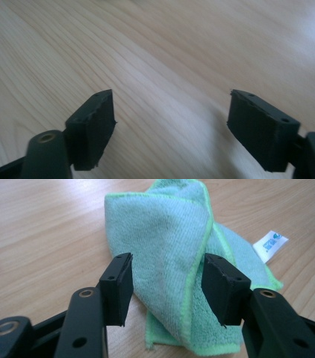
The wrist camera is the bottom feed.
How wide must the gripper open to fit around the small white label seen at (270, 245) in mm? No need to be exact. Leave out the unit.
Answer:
20
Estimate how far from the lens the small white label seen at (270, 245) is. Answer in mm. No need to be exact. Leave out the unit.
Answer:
167
